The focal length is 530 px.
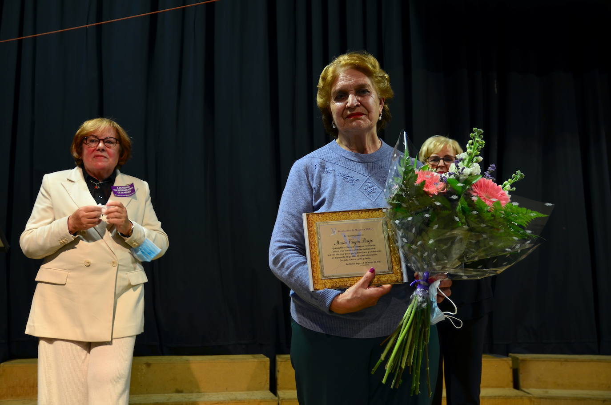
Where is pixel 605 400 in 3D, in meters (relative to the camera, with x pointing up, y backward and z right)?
(-1.15, -3.07, 1.74)

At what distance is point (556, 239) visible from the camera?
3.72 metres

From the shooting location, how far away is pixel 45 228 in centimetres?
217

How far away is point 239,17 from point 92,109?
115 centimetres

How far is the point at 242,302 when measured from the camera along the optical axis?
11.2 ft

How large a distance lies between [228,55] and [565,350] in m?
3.05

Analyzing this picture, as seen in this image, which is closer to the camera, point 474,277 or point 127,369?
point 474,277

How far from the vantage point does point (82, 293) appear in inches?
85.4

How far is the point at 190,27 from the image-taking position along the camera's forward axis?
3.57 metres

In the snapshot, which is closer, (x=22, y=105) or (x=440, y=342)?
(x=440, y=342)

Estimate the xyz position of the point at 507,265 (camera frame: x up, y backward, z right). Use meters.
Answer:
(-0.15, -1.28, 0.49)

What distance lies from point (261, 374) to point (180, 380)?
467 millimetres

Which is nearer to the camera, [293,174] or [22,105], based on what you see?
[293,174]

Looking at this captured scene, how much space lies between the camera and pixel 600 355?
3.56 metres

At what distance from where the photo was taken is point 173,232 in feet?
11.2

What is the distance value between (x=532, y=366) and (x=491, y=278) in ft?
1.97

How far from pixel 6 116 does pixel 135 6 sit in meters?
1.10

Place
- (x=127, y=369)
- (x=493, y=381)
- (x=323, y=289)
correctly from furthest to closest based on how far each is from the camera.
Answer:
1. (x=493, y=381)
2. (x=127, y=369)
3. (x=323, y=289)

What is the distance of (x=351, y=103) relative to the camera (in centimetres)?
153

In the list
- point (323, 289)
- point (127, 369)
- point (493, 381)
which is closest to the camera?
point (323, 289)

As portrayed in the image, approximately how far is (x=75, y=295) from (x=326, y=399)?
1.28 m

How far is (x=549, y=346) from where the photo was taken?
11.9ft

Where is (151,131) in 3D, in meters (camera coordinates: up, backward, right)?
(0.46, -3.46, -1.01)
